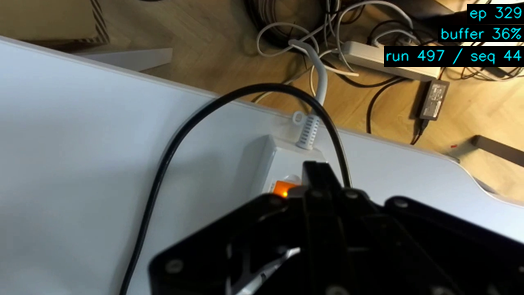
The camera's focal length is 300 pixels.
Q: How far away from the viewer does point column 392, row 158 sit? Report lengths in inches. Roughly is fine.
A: Approx. 12 inches
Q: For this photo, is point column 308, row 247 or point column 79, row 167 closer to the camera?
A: Point column 308, row 247
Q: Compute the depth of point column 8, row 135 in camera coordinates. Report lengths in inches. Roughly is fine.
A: Approx. 10 inches
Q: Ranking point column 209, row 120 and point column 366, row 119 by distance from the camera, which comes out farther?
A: Point column 366, row 119
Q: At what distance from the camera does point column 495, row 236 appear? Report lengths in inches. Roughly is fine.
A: Approx. 4 inches
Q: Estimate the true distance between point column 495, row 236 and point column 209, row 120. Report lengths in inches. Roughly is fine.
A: Approx. 9 inches
